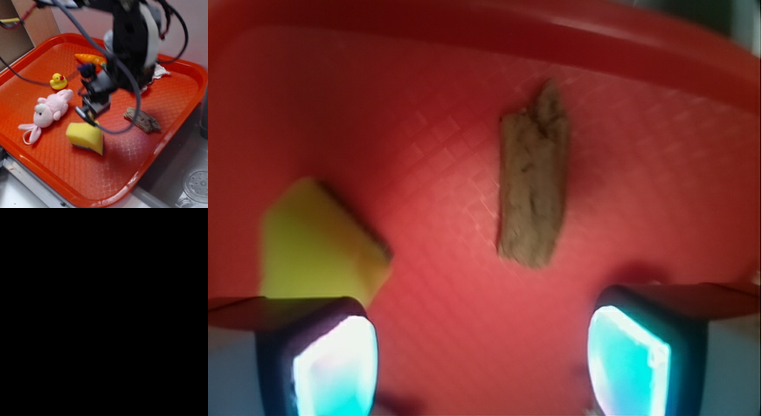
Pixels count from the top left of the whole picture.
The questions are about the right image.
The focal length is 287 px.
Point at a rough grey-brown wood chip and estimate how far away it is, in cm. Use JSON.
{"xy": [532, 195], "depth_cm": 9.4}
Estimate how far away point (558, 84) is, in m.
0.096
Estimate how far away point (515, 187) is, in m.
0.095
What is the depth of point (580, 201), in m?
0.109
